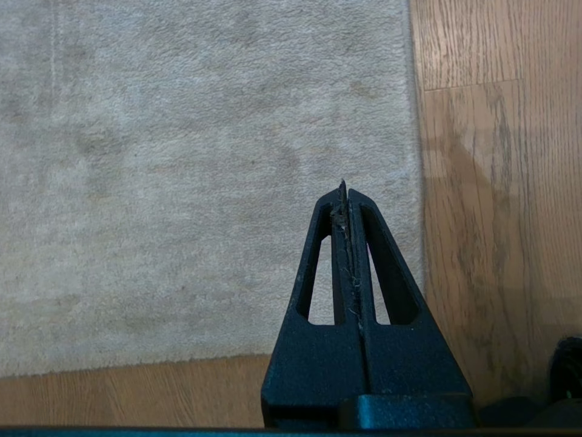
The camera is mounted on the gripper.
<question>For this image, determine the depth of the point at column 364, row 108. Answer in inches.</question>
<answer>About 20.2 inches from the camera.</answer>
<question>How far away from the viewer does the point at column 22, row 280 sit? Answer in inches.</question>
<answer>Looks like 23.7 inches.</answer>
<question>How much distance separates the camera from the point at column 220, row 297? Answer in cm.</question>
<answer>It's roughly 57.2 centimeters from the lens.</answer>
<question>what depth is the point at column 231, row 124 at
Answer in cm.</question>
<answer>Depth: 53.5 centimeters.</answer>
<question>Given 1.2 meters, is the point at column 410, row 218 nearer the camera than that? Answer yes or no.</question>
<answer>yes</answer>
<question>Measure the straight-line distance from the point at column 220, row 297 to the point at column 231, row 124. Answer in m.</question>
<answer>Close to 0.246 meters.</answer>
